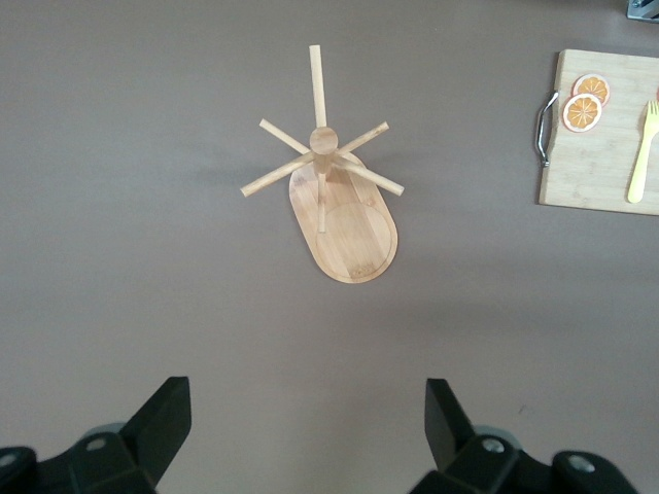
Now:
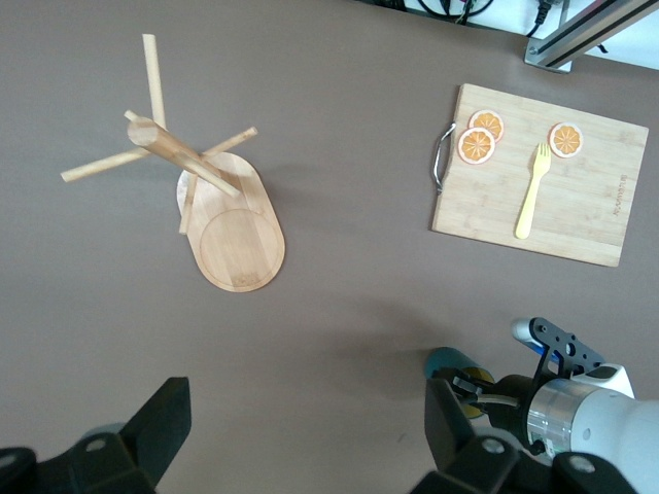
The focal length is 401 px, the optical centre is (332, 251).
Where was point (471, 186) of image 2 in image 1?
[578, 155]
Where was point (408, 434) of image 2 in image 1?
[528, 406]
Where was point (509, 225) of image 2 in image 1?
[620, 190]
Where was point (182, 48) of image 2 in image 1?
[280, 49]
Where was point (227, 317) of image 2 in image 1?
[346, 308]
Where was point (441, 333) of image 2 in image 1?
[554, 305]
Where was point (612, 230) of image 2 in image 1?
out of view
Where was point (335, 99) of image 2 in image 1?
[433, 82]
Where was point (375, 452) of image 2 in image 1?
[497, 425]
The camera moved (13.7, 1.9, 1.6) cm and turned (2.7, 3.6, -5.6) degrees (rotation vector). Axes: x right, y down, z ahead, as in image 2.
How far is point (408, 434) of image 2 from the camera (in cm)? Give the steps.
In image 1: (528, 406)
Lens distortion: small
With the camera's turn undone = (528, 406) rotated by (-2.7, -3.6, 5.6) degrees = (485, 441)
Parallax in x = 485 - 408 = 77 px
Pixels from centre = 485 - 332 = 153 px
Depth = (focal length × move right - pixels from centre × move ahead) / parallax = (401 × 13.7 - 153 × 1.6) / 77 = (5493.7 - 244.8) / 77 = 5248.9 / 77 = 68.2 cm
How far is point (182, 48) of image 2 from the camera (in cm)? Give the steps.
In image 1: (280, 49)
Lens distortion: small
With the camera's turn undone = (280, 49) rotated by (-2.7, -3.6, 5.6) degrees = (275, 65)
Parallax in x = 275 - 182 = 93 px
Pixels from centre = 275 - 332 = -57 px
Depth = (focal length × move right - pixels from centre × move ahead) / parallax = (401 × 13.7 - (-57) × 1.6) / 93 = (5493.7 - (-91.2)) / 93 = 5584.9 / 93 = 60.1 cm
